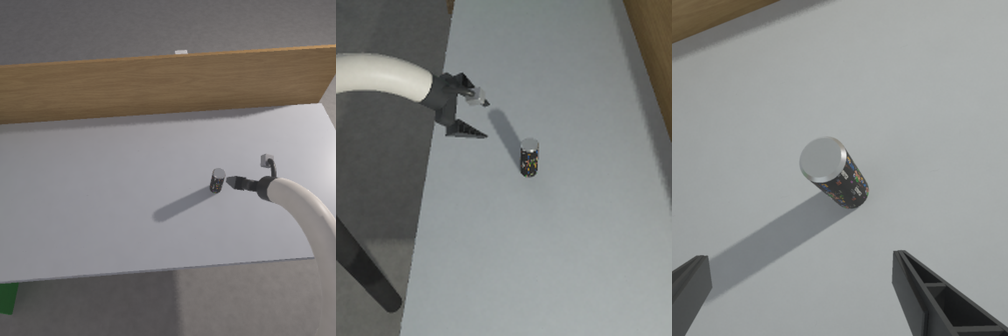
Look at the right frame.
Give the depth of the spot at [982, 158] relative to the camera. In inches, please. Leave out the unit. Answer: 14.7
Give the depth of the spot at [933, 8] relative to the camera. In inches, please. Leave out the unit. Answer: 19.0
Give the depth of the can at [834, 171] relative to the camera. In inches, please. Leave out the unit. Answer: 11.0
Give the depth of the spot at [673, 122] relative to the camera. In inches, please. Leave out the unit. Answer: 22.7
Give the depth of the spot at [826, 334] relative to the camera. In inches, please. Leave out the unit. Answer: 13.8
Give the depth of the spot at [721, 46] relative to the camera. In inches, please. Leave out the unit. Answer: 24.5
